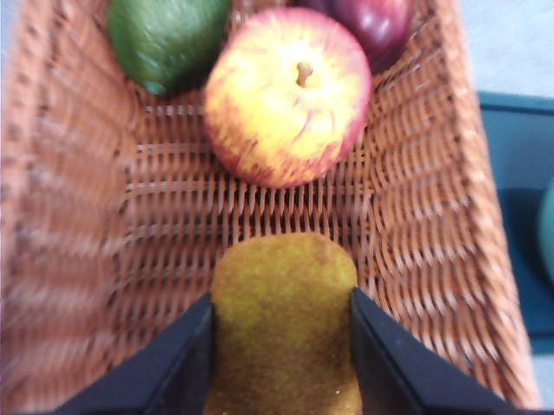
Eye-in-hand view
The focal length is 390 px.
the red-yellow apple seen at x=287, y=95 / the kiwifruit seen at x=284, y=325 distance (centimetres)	8.8
